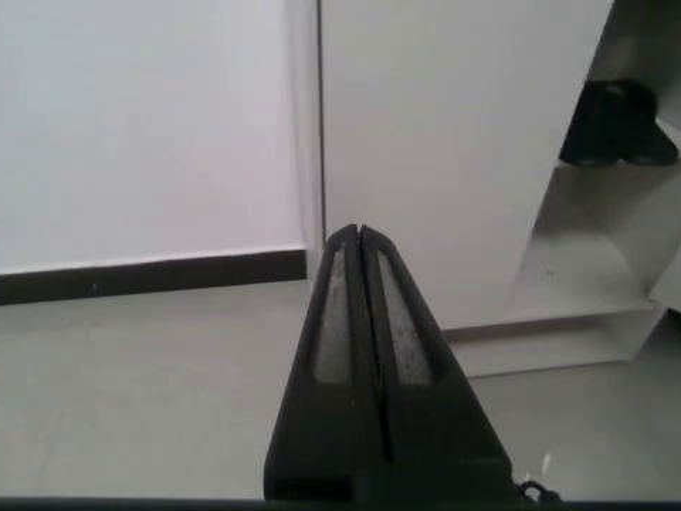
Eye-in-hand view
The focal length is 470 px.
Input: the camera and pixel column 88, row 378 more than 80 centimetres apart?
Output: No.
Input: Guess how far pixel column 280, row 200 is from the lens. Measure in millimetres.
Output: About 658 millimetres.
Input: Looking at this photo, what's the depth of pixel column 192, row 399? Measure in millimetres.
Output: About 598 millimetres.
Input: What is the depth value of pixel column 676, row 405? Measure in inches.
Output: About 24.8 inches.
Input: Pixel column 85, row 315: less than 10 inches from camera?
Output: No.
